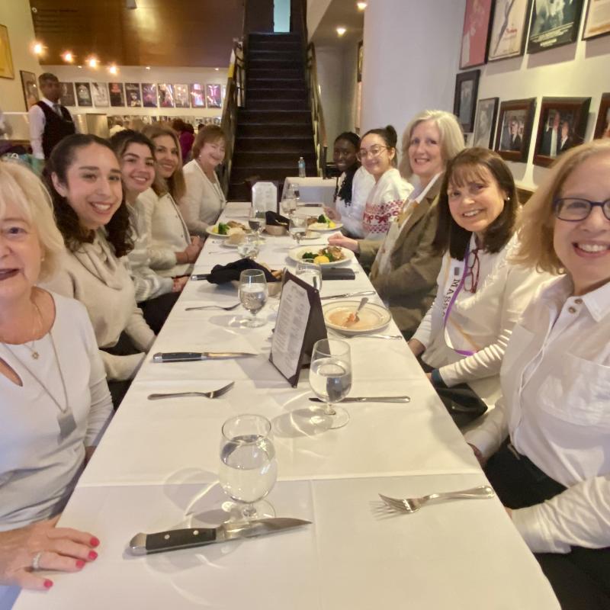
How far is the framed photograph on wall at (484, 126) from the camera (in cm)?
329.7
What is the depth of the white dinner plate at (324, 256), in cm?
241.6
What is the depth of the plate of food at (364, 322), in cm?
161.8
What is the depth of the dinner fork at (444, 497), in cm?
84.3
